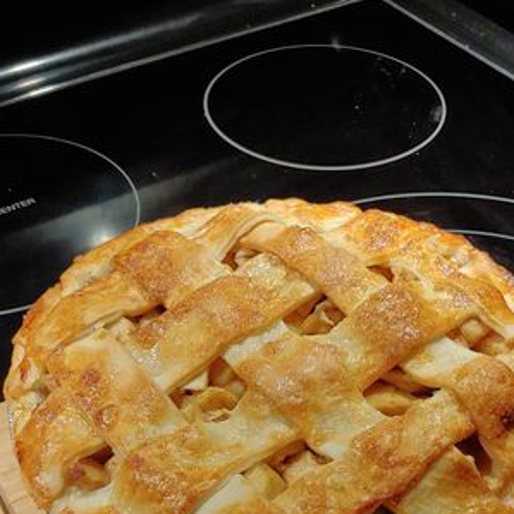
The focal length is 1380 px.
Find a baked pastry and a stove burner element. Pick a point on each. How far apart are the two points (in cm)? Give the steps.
Baked pastry: pixel (294, 406), depth ≈ 57.1 cm
Stove burner element: pixel (324, 107), depth ≈ 89.8 cm
Offset in the image plane ≈ 19.6 cm
Depth offset = 89.8 - 57.1 = 32.7 cm
Distance = √(offset in the image plane² + depth offset²) = √(19.6² + 32.7²) = 38.1 cm
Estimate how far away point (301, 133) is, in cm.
87.4
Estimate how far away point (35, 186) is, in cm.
83.2
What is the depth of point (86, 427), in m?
0.575
